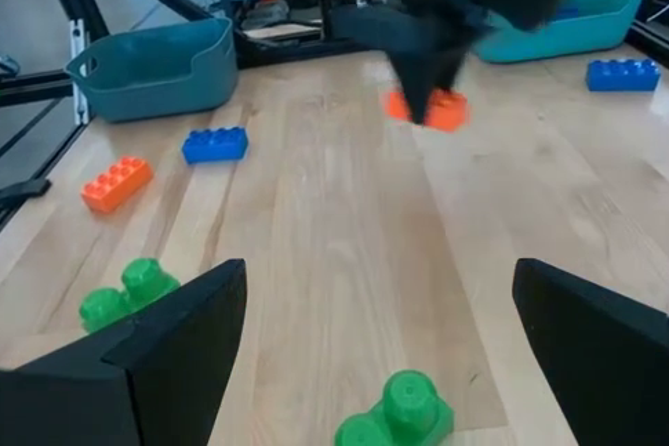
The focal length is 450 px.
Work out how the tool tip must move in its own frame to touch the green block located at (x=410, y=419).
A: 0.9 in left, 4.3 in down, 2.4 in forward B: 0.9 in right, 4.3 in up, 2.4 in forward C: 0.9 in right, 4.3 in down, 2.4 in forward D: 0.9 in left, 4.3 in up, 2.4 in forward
C: 0.9 in right, 4.3 in down, 2.4 in forward

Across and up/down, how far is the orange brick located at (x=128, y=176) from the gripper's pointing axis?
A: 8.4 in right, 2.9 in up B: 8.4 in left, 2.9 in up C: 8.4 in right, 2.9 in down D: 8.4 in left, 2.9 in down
D: 8.4 in left, 2.9 in down

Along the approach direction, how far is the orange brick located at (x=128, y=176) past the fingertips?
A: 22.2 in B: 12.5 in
B: 12.5 in

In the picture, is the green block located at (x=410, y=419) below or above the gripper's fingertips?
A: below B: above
A: below

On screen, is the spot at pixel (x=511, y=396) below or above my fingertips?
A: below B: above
A: below

